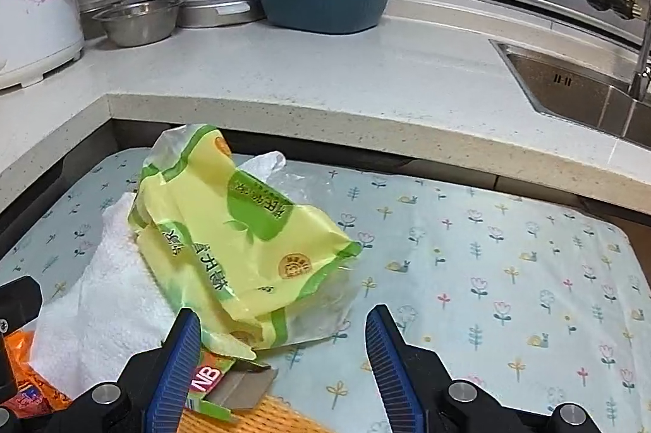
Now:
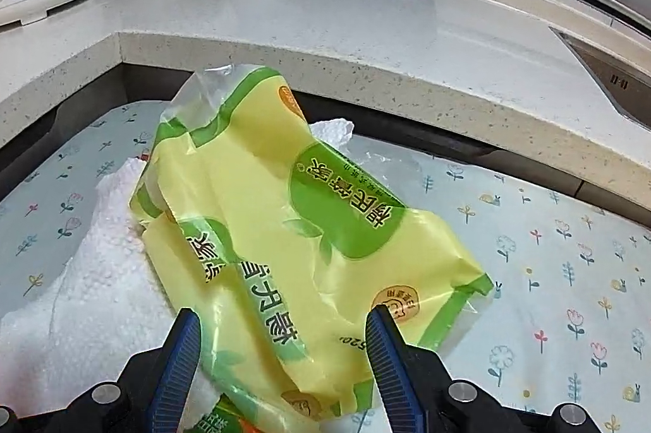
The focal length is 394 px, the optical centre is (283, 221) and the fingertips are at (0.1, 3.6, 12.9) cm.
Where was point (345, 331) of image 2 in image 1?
[262, 284]
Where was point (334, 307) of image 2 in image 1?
[255, 271]
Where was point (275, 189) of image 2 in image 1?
[217, 202]
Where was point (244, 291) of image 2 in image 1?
[197, 263]
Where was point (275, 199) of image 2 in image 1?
[217, 208]
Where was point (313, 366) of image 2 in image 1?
[239, 303]
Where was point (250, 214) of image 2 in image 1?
[201, 218]
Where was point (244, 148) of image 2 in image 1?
[198, 178]
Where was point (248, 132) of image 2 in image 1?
[199, 169]
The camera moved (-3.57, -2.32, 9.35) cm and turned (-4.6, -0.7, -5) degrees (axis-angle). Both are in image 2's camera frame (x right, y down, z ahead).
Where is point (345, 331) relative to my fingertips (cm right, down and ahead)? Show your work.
In image 1: (262, 284)
Lens distortion: small
Without the rotation = (262, 284) rotated by (4.6, 0.7, 5) degrees = (263, 250)
Disparity in x = 263 − 345 = -82 px
Pixels from centre = 263 − 283 = -20 px
Depth = (focal length × move right − pixels from centre × move ahead) ÷ disparity = (394 × (-3.57) − (-20) × 9.35) ÷ (-82) = (-1406.58 − (-187)) ÷ (-82) = -1219.58 ÷ (-82) = 14.9 cm
Right of the camera ≈ 2.4 cm
Down from the camera ≈ 4.3 cm
From the fingertips = (right, down, depth) − fingertips = (2.4, 4.3, 14.9) − (0.1, 3.6, 12.9) = (2.3, 0.7, 2.0) cm
Between the fingers? no
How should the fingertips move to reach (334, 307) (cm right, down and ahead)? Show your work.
In image 1: (255, 271)
Lens distortion: small
Without the rotation = (255, 271) rotated by (4.6, 0.7, 5) degrees = (257, 237)
Disparity in x = 257 − 334 = -77 px
Pixels from centre = 257 − 283 = -26 px
Depth = (focal length × move right − pixels from centre × move ahead) ÷ disparity = (394 × (-3.57) − (-26) × 9.35) ÷ (-77) = (-1406.58 − (-243.1)) ÷ (-77) = -1163.48 ÷ (-77) = 15.1 cm
Right of the camera = (x − centre x) × depth ÷ focal length = (334 − 283) × 15.1 ÷ 394 = 2.0 cm
Down from the camera = (y − centre y) × depth ÷ focal length = (307 − 221) × 15.1 ÷ 394 = 3.3 cm
From the fingertips = (right, down, depth) − fingertips = (2.0, 3.3, 15.1) − (0.1, 3.6, 12.9) = (1.9, -0.3, 2.2) cm
Between the fingers? no
